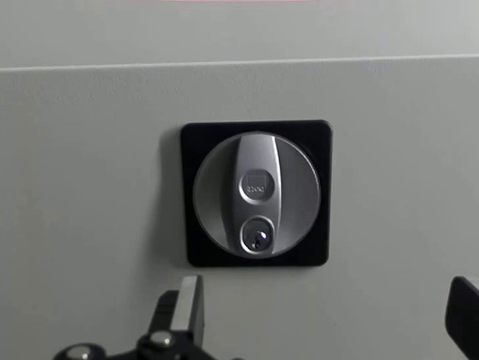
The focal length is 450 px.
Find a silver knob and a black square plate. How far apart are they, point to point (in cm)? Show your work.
Silver knob: at (257, 196), depth ~ 27.3 cm
Black square plate: at (319, 255), depth ~ 29.1 cm
Gap in the image plane ~ 5.5 cm
Depth gap = 29.1 - 27.3 = 1.8 cm
Straight-line distance = sqrt(gap in the image plane**2 + depth gap**2) = sqrt(5.5**2 + 1.8**2) = 5.8 cm
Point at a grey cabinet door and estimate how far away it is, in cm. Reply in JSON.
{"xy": [19, 229], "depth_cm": 30.0}
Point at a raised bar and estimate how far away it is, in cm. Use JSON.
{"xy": [257, 150], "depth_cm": 27.1}
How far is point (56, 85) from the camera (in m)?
0.28
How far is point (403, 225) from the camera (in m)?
0.29
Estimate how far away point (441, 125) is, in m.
0.28
